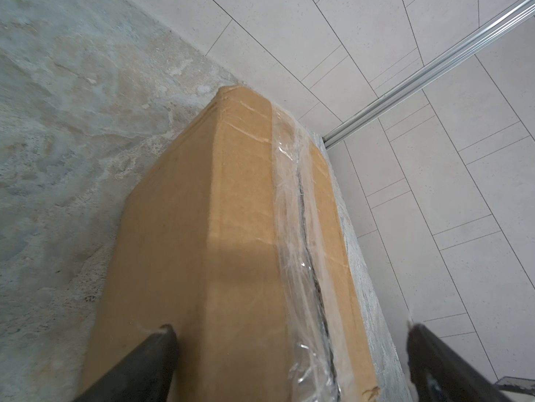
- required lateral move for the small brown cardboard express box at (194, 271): Left
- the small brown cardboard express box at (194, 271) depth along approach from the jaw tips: 0.022 m
